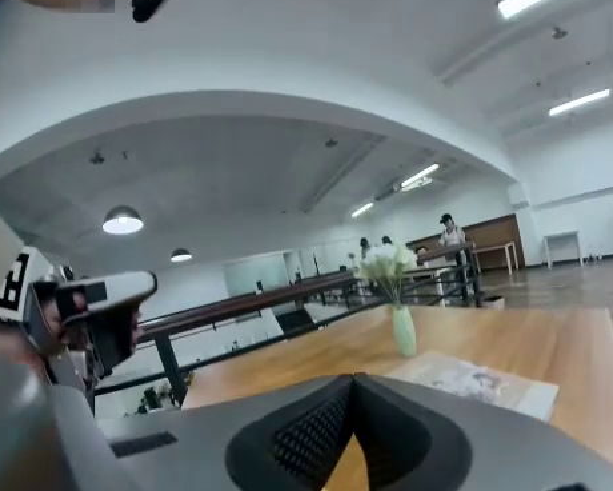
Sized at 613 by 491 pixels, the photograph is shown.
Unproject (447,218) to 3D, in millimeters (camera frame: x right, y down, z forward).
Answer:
(2516, -581, 3124)

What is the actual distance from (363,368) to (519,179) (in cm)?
603.6

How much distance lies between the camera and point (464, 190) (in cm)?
491.2

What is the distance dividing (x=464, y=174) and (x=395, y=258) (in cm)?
659.3

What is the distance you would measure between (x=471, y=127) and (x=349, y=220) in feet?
17.231

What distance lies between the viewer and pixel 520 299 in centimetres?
211.5

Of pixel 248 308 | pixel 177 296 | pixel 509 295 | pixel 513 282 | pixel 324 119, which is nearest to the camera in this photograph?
pixel 248 308

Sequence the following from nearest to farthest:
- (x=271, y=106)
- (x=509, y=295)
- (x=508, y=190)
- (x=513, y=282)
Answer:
(x=271, y=106) < (x=509, y=295) < (x=513, y=282) < (x=508, y=190)

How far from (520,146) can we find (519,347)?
601.6 centimetres

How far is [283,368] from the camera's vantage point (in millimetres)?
663

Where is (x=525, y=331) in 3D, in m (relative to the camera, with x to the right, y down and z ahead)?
(0.599, 0.222, 0.319)

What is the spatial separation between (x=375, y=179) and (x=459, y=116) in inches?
147.74

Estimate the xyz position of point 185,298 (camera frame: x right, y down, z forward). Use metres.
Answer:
(-4.176, 1.654, 6.501)

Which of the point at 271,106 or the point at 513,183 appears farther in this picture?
the point at 513,183

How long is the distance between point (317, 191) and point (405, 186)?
2.818 meters

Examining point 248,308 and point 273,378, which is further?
point 248,308

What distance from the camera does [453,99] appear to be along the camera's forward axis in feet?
8.080

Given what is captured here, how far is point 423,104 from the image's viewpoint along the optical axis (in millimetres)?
1954

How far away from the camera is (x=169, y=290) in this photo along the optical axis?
21.005 feet

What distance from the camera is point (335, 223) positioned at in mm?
7778

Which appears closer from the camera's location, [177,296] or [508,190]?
[508,190]

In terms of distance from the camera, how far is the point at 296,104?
1.375 meters

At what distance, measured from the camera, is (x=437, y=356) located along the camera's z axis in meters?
0.401
